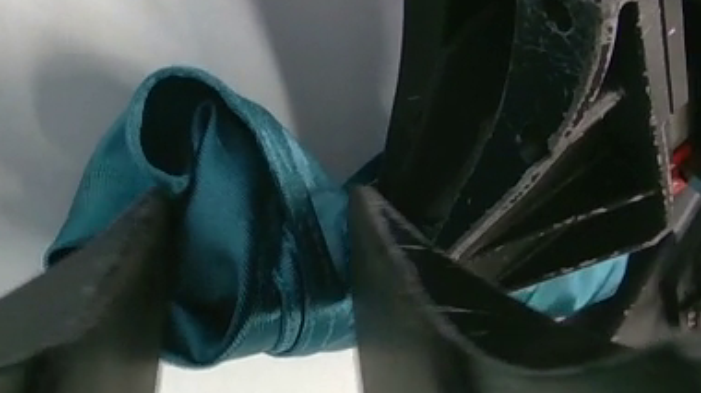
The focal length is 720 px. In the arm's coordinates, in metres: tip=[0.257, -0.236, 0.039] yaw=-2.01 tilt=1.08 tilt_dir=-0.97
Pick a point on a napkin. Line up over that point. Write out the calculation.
Napkin: pixel (233, 224)
Where the gripper would land: (257, 204)
Error right in the image ≈ -0.011 m
Error up in the image ≈ -0.003 m
Image right, in the arm's axes = (cos(yaw), sin(yaw)) = (cos(-2.01), sin(-2.01)) = (-0.425, -0.905)
Image up, in the arm's axes = (-sin(yaw), cos(yaw)) = (0.905, -0.425)
Move = error right · image right + error up · image up = -0.011 · (-0.425, -0.905) + (-0.003) · (0.905, -0.425) = (0.002, 0.011) m
New position = tip + move = (0.257, -0.236) + (0.002, 0.011) = (0.259, -0.225) m
Distance to move = √(0.002² + 0.011²) = 0.011 m
Lined up already (within 0.02 m)? 0.011 < 0.02, so yes
